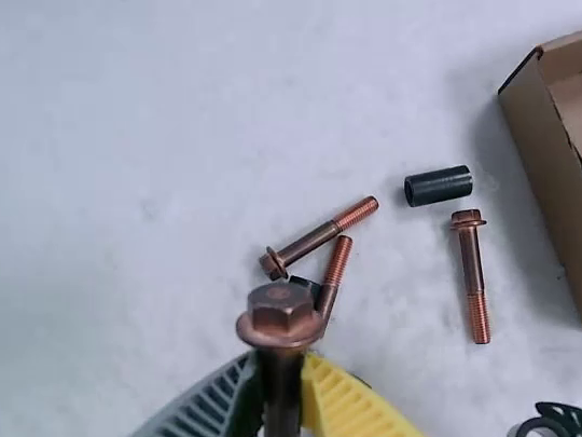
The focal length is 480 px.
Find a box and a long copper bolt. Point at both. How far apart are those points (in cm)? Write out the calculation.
Box: pixel (574, 99), depth ≈ 27.5 cm
Long copper bolt: pixel (275, 261), depth ≈ 26.7 cm
Gap across the image ≈ 19.2 cm
Depth gap = 27.5 − 26.7 = 0.8 cm
Straight-line distance = √(gap across the image² + depth gap²) = √(19.2² + 0.8²) = 19.2 cm
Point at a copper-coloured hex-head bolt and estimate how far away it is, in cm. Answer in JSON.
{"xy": [279, 324], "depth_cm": 11.7}
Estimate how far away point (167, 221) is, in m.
0.284
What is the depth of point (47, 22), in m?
0.296
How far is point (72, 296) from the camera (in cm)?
28.3
